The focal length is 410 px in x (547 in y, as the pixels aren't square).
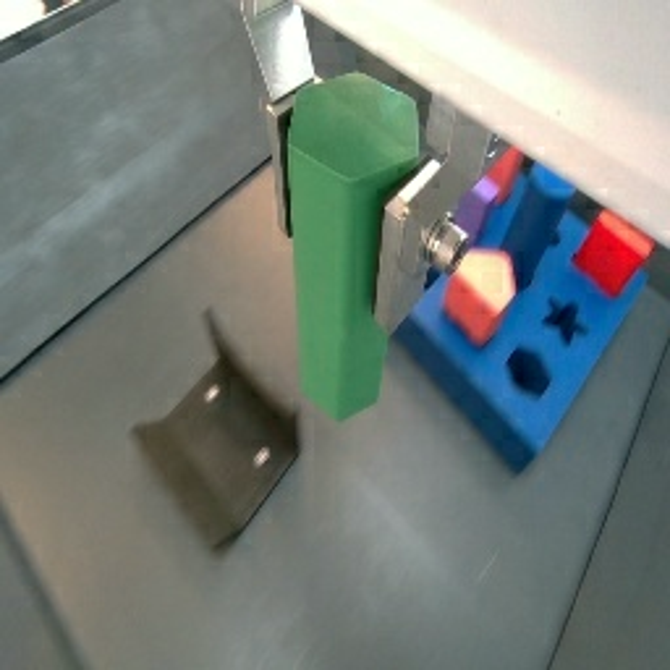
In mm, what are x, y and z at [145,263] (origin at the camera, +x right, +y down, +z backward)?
(-228, -67, -508)

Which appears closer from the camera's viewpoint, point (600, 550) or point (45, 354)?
point (600, 550)

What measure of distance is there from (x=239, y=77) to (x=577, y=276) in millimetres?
468

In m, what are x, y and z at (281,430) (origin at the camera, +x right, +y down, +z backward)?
(-0.045, 0.070, -0.397)

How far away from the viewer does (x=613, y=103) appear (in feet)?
0.199

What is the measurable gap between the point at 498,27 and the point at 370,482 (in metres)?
0.364

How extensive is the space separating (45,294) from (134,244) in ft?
0.339

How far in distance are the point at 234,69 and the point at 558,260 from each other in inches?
17.83

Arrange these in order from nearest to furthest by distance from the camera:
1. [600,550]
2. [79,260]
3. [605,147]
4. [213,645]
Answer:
[605,147]
[213,645]
[600,550]
[79,260]

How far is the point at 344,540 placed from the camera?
1.239 feet

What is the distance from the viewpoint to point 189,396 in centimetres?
42.7

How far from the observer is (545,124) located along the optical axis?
0.223 feet

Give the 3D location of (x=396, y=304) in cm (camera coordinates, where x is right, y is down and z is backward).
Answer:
(2.2, -0.7, -13.0)

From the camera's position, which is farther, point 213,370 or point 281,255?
point 281,255

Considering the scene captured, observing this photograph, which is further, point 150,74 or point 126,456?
point 150,74

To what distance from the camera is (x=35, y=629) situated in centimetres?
32.6

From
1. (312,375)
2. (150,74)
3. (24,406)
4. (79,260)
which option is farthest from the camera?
(150,74)

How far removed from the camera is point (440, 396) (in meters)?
0.441

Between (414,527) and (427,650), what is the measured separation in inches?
3.01

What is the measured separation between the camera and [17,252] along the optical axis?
0.438 meters

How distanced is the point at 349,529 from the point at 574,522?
21.7 cm

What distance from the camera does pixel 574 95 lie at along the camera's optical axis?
0.063 m

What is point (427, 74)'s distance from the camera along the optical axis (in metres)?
0.079
